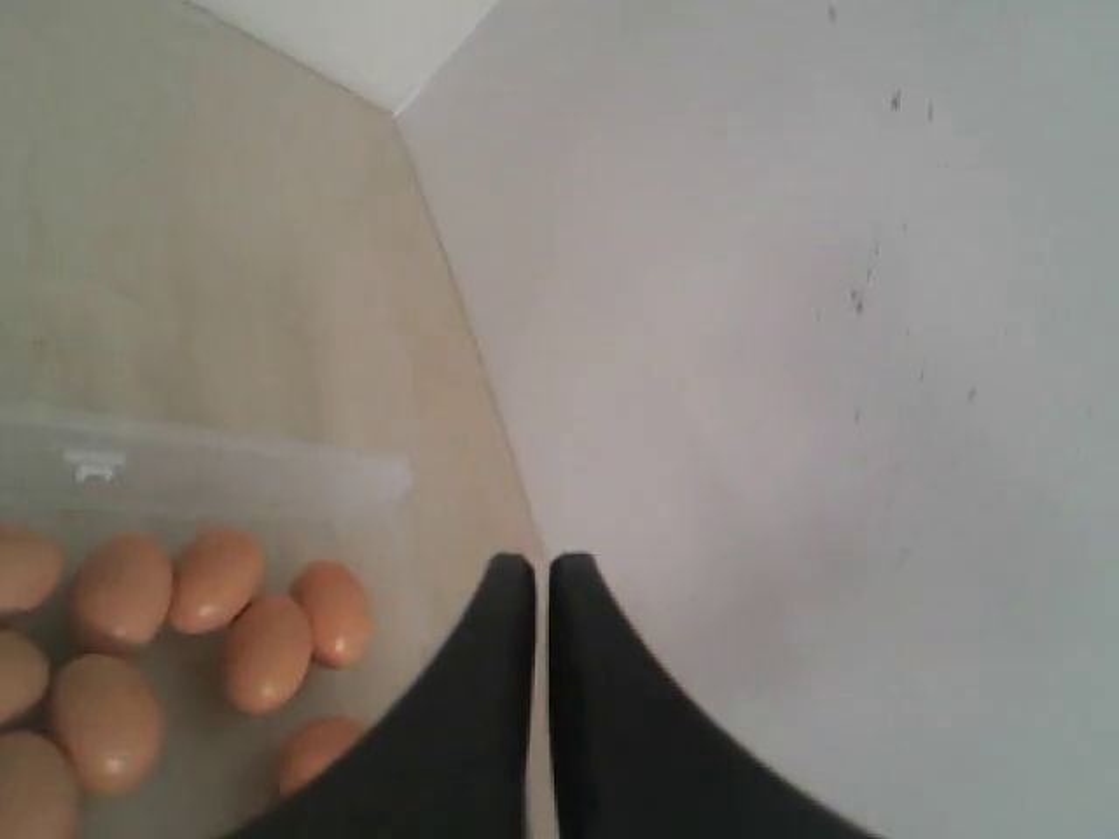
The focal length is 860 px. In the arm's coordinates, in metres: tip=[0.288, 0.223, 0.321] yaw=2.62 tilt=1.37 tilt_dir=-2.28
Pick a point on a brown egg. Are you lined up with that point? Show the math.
Brown egg: at (107, 715)
Going straight down, the gripper lands: below the image
Gap right in the image: about 0.030 m
Gap up in the image: about 0.135 m
Image right, in the arm's axes = (cos(yaw), sin(yaw)) = (cos(2.62), sin(2.62)) = (-0.867, 0.498)
Image up, in the arm's axes = (-sin(yaw), cos(yaw)) = (-0.498, -0.867)
Move = gap right * image right + gap up * image up = 0.030 * (-0.867, 0.498) + 0.135 * (-0.498, -0.867) = (-0.093, -0.102) m
Goal = tip + move = (0.288, 0.223) + (-0.093, -0.102) = (0.195, 0.121) m
Distance to move = sqrt((-0.093)^2 + (-0.102)^2) = 0.138 m
Lined up (within 0.02 m)? 0.138 >= 0.02, so no
